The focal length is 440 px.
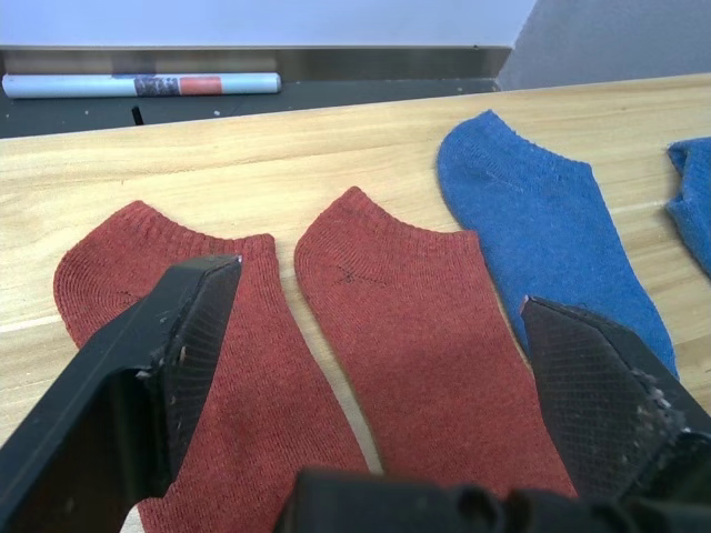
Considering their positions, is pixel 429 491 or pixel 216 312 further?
pixel 216 312

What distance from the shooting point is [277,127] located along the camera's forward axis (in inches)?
8.92

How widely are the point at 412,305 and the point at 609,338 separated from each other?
0.372 ft

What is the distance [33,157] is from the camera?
0.200 metres

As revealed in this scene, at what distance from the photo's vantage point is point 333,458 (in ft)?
0.489

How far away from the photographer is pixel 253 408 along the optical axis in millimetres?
150

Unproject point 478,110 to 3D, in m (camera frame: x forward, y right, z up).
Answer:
(0.245, 0.068, 0.088)

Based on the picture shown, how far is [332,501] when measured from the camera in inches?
2.08

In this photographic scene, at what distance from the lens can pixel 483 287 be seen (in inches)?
7.71

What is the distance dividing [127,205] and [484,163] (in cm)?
17.4

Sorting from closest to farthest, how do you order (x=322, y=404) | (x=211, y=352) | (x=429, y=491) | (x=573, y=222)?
(x=429, y=491) → (x=211, y=352) → (x=322, y=404) → (x=573, y=222)

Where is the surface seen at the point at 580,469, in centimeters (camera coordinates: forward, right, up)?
(7.9, 4.1, -3.7)

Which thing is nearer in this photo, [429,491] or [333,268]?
[429,491]

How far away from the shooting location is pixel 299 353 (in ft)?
0.530

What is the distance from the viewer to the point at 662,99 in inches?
10.91

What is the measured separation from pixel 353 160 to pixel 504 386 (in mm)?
126

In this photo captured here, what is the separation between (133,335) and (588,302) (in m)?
0.193

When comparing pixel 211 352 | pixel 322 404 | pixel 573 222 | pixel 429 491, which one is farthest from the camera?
pixel 573 222

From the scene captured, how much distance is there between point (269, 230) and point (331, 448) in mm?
95

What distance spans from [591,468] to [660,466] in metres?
0.015

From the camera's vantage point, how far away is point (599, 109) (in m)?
0.269

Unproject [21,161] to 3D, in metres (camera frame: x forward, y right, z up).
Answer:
(0.198, -0.153, 0.048)

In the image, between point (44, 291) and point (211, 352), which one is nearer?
point (211, 352)
